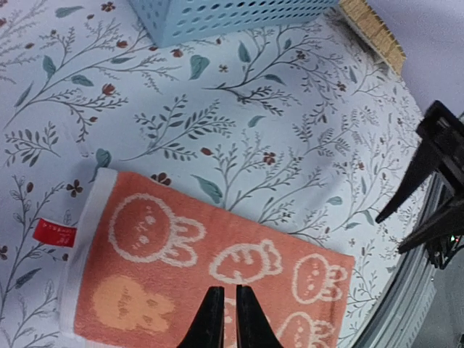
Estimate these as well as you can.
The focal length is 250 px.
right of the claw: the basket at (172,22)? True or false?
False

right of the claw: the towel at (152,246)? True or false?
False

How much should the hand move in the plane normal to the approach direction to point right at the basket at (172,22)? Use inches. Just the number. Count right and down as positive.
[-1.9, -4.8]

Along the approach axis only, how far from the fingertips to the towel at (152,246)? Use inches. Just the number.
2.4

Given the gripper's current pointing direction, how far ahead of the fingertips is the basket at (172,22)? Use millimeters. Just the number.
152

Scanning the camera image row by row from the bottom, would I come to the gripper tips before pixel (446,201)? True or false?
True

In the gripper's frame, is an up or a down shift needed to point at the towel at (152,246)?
down

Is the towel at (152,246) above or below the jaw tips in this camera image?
Above

